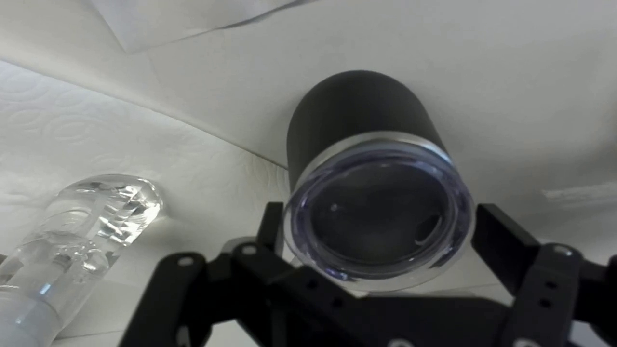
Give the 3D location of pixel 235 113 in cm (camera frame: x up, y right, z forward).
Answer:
(4.5, -5.4, 25.6)

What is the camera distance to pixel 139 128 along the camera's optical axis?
10.08 inches

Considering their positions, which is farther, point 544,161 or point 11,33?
point 544,161

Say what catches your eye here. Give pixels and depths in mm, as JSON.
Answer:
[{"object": "lid", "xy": [381, 219], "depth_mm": 166}]

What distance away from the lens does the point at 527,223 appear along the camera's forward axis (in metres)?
0.327

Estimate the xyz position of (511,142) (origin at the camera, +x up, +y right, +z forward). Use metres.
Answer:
(0.025, 0.158, 0.278)

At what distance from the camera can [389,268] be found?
0.576 feet

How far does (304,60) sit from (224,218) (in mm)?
150

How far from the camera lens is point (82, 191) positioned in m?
0.267

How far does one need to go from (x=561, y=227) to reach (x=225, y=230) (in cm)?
31.1

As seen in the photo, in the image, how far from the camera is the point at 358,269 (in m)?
0.175

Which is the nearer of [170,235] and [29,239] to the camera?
[29,239]

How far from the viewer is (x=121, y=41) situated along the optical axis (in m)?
0.227

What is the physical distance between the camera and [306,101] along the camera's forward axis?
0.780 ft

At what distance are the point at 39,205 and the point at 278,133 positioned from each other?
0.209m

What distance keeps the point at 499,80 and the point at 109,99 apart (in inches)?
10.72

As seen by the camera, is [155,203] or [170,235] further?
[170,235]

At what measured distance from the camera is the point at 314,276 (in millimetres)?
94
